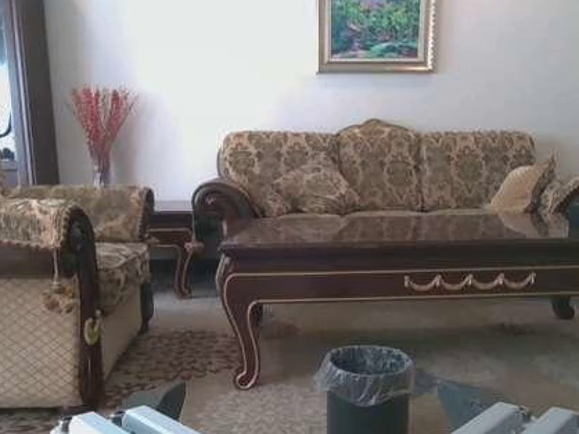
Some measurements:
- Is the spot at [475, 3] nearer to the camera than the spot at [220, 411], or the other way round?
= spot at [220, 411]
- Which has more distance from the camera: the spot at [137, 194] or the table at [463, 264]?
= spot at [137, 194]
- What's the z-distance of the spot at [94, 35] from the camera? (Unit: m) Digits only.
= 3.68
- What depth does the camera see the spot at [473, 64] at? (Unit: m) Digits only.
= 3.83
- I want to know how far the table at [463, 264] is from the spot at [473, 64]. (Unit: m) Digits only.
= 2.43
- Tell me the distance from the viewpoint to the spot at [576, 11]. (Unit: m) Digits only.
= 3.82
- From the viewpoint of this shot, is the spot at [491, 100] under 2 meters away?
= no
